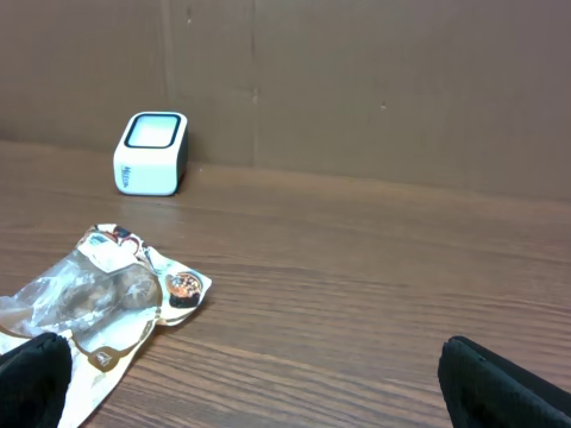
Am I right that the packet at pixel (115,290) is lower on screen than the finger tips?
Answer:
no
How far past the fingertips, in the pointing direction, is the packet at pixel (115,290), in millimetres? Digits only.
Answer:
198
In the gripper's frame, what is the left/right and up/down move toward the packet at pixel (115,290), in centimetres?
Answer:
12.1 left and 12.6 down
